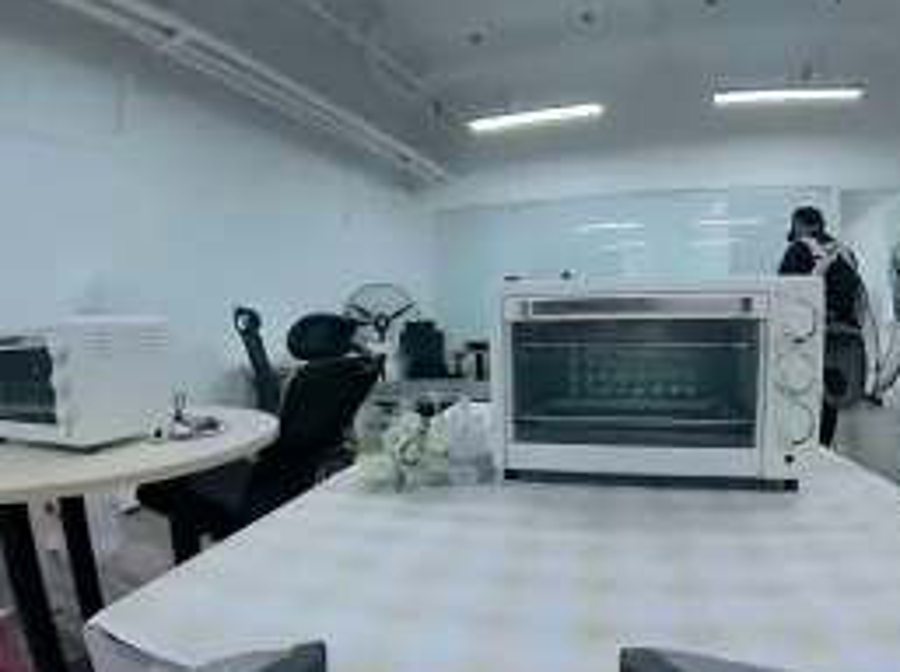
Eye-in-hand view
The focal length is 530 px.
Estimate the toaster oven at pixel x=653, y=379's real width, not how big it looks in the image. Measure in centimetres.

about 26 centimetres

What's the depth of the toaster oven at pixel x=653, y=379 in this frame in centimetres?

about 70 centimetres

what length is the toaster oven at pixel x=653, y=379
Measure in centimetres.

about 44 centimetres

